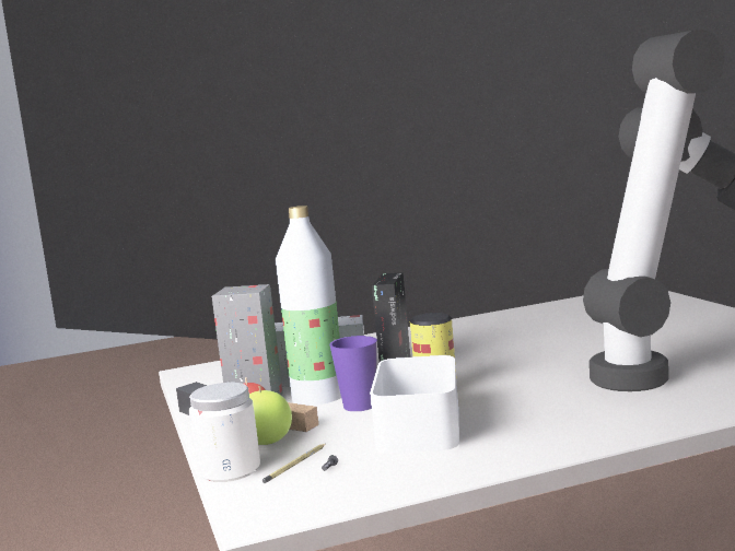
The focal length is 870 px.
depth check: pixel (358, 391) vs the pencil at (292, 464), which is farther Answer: Pixel (358, 391) is the more distant one.
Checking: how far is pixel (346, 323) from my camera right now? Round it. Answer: It's about 1.5 m away.
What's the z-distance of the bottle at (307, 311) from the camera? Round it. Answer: About 1.4 m from the camera.
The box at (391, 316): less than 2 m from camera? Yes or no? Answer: yes
